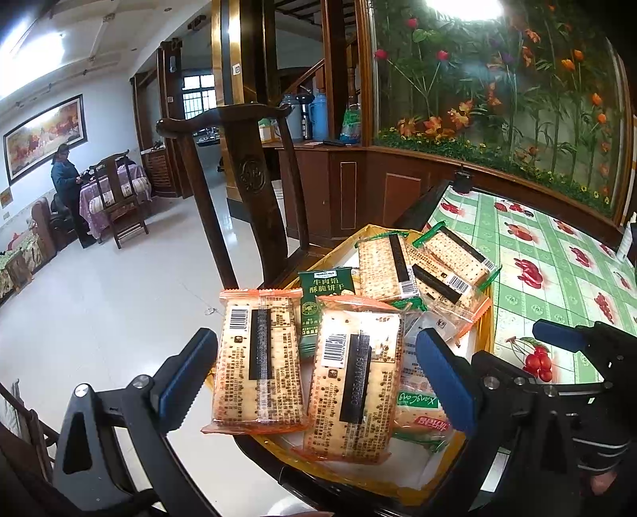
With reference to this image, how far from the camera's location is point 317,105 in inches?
55.53

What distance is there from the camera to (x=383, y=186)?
1456 mm

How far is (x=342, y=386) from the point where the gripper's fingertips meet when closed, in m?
0.047

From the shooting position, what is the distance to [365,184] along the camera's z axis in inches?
60.06

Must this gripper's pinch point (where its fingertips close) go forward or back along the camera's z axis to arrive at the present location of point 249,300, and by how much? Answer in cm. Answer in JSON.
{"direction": "forward", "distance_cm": 5.6}

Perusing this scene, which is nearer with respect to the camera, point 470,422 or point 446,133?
point 470,422

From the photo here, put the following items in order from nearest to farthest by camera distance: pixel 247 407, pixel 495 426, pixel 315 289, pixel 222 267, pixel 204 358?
pixel 495 426, pixel 204 358, pixel 247 407, pixel 315 289, pixel 222 267

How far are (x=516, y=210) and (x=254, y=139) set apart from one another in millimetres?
766

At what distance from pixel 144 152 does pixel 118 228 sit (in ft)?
6.519

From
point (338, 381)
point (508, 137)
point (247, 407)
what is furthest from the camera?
point (508, 137)

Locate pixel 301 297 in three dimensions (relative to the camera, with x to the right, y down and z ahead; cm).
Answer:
(-1.2, 3.0, 20.6)

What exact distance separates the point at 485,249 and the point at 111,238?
3.419 metres

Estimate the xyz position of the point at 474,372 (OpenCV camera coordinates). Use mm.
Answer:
(56, 39, 66)

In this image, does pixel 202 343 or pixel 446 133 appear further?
pixel 446 133

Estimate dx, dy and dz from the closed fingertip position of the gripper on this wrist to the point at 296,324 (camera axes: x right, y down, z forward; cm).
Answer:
(-1.4, 1.2, 4.8)

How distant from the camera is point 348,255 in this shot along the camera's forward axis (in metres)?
0.320

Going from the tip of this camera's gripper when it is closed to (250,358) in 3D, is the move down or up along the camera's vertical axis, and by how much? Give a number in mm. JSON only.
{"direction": "down", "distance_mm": 27}

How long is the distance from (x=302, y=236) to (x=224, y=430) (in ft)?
2.524

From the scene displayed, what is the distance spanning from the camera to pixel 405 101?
1156mm

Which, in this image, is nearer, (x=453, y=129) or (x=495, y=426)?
(x=495, y=426)

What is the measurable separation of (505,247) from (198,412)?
1.163 meters

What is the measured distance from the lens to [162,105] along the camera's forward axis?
7.739 ft

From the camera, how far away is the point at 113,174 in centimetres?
166.9

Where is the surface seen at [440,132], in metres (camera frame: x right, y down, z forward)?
(0.714, -0.744, 1.122)

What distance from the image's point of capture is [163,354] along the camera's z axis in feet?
3.385

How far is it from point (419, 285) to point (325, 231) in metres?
1.511

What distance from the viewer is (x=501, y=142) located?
37.69 inches
